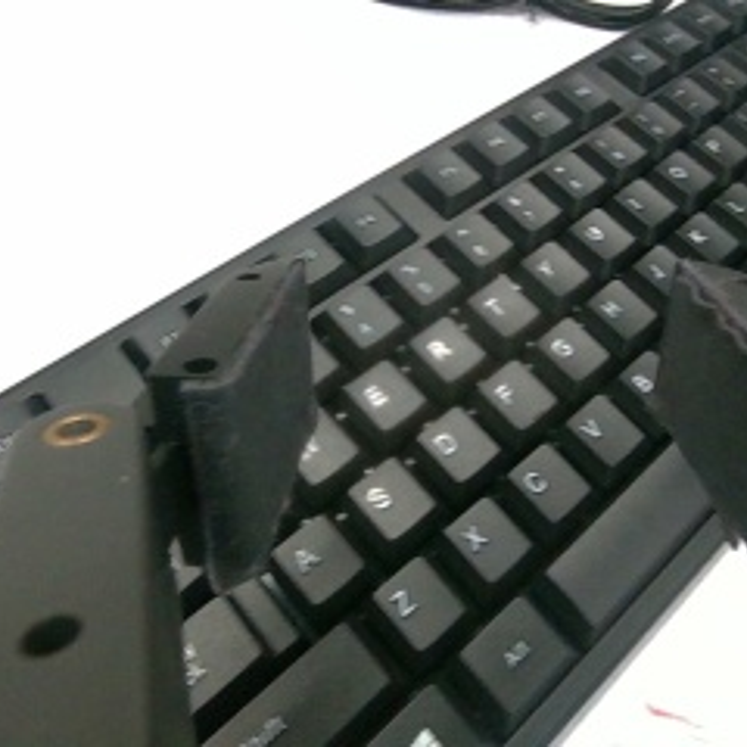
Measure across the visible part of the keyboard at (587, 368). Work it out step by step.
Real span: about 13.2 cm
Endpoints: (451, 134), (703, 568)
Span in the image = sqrt((703 - 451)^2 + (568 - 134)^2) = 502 px
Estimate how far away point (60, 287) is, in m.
0.176
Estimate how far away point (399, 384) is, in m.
0.151
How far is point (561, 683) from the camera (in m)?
0.130
